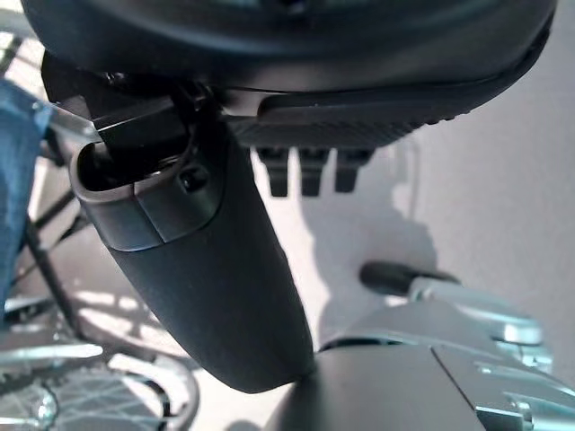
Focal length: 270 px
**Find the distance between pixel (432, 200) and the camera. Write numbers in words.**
twenty-one inches

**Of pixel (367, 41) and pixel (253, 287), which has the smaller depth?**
pixel (367, 41)

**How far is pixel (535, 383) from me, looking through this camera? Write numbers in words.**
six inches

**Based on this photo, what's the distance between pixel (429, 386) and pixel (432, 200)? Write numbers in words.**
nineteen inches

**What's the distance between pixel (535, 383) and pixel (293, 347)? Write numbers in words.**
six inches

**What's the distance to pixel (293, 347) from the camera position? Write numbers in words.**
four inches

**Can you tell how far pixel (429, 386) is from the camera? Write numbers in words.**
five inches

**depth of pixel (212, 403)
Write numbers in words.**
twenty-three inches

